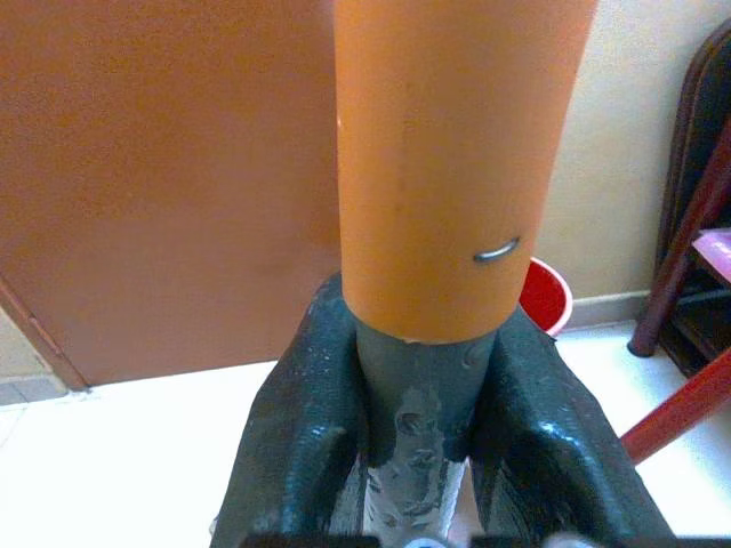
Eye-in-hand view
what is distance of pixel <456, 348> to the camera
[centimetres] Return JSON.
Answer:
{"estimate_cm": 6.1}
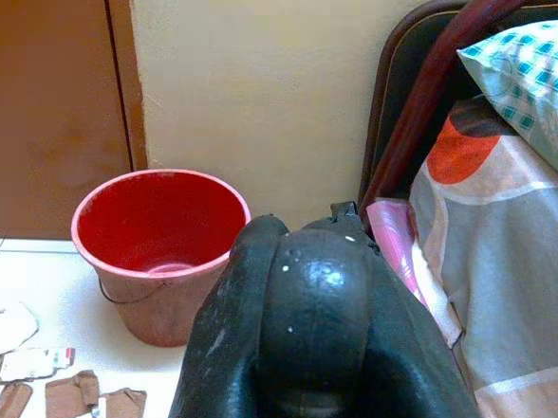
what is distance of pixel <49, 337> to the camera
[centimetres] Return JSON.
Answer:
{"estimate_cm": 74.1}
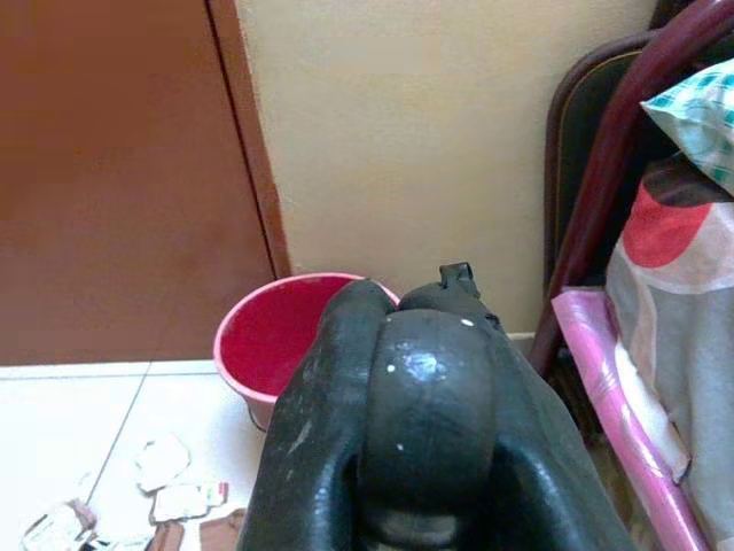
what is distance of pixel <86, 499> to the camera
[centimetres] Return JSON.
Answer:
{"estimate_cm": 78.5}
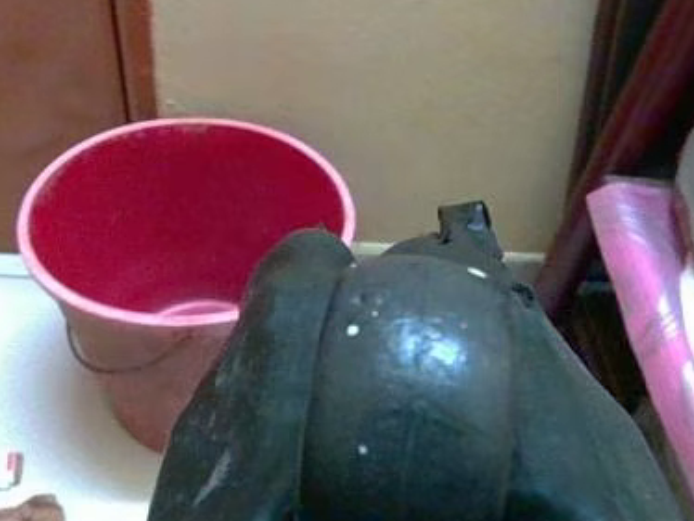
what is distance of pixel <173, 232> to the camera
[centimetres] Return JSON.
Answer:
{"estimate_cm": 81.8}
